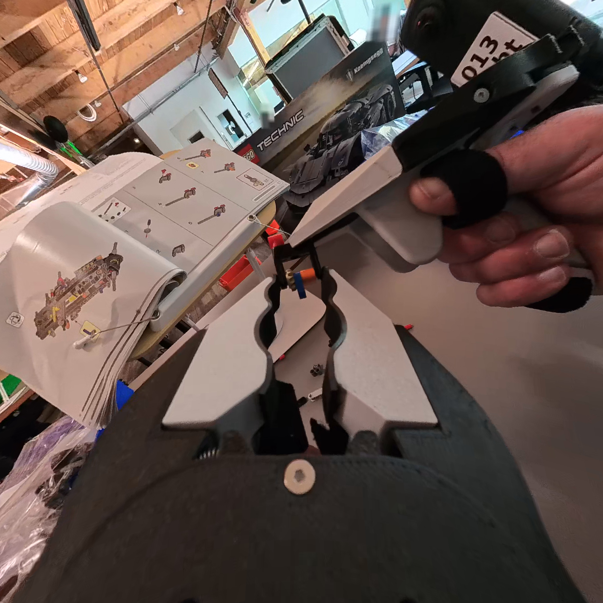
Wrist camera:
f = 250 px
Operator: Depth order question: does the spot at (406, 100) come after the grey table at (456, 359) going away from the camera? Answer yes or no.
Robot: Yes.
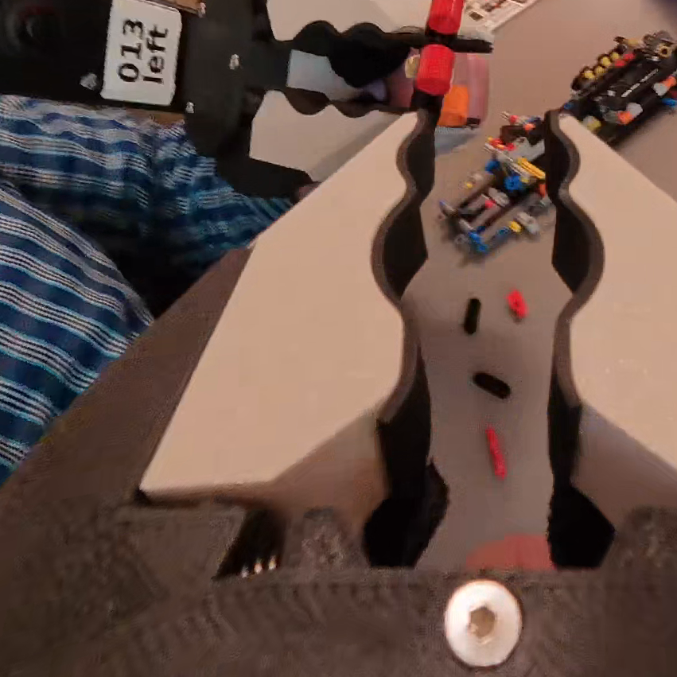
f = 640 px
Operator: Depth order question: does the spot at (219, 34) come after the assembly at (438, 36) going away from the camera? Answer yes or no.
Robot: Yes.
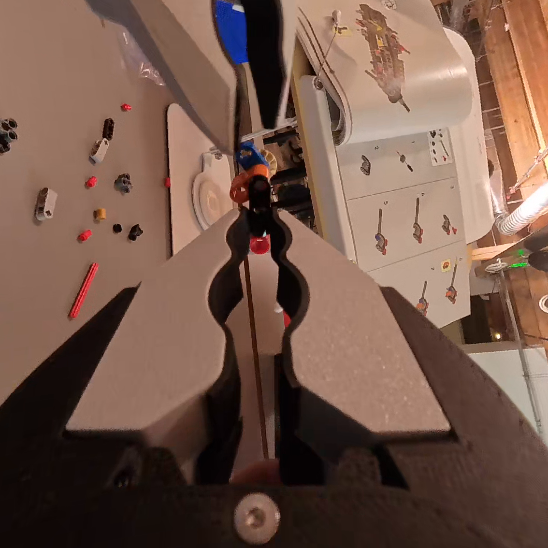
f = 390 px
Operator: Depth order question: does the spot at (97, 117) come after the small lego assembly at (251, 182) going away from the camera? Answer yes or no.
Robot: Yes.
